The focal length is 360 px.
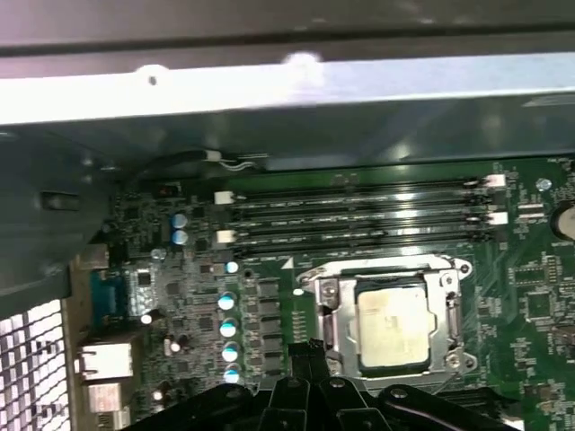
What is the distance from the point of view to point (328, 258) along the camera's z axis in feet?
0.672

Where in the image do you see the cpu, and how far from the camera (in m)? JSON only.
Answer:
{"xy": [393, 326], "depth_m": 0.199}

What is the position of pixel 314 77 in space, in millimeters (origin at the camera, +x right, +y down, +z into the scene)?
(5, -22, 55)

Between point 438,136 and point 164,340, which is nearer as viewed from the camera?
point 438,136

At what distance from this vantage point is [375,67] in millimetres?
56

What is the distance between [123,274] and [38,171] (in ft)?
0.344

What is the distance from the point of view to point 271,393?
10.5cm

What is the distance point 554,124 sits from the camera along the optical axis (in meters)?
0.137

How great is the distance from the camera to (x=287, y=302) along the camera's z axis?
205 millimetres

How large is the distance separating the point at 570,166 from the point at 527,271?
2.69 inches

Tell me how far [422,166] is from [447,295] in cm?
7.6

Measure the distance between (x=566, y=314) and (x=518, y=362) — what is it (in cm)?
4.1

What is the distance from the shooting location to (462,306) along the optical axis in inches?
8.24

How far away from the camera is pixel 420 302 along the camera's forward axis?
0.200 m

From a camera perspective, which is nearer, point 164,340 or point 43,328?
point 43,328

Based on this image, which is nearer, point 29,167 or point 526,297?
point 29,167

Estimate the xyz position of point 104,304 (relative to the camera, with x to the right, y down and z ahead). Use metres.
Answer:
(-0.098, 0.046, 0.191)

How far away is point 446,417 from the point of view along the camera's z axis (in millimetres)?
96
